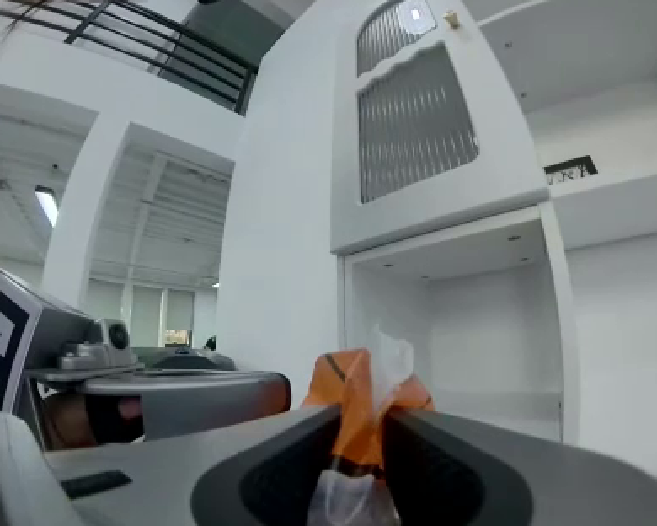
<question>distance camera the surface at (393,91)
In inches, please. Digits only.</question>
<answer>14.1</answer>
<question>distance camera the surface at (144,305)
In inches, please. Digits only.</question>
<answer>211.7</answer>
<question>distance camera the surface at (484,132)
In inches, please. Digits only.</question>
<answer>9.0</answer>
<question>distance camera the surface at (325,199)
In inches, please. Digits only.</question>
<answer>34.2</answer>
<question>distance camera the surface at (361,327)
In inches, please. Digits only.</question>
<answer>13.9</answer>
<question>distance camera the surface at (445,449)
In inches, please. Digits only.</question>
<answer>2.4</answer>
